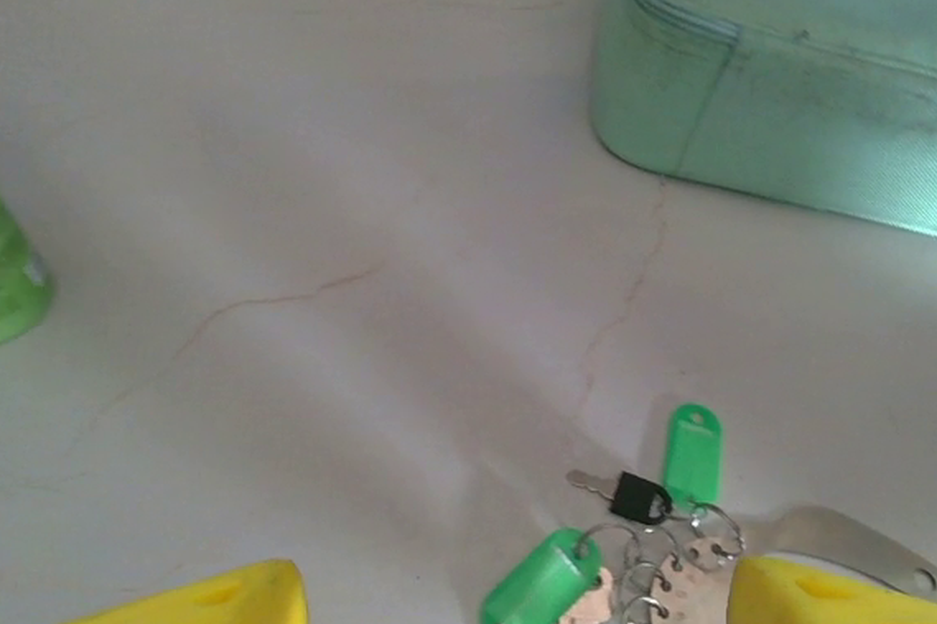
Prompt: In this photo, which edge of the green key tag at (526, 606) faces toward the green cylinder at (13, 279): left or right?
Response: left

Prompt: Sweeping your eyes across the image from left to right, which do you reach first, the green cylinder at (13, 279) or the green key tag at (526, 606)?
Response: the green cylinder

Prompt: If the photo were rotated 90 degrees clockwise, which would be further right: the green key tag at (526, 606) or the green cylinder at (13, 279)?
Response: the green cylinder

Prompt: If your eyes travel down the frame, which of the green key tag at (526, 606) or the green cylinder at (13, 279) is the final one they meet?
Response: the green key tag

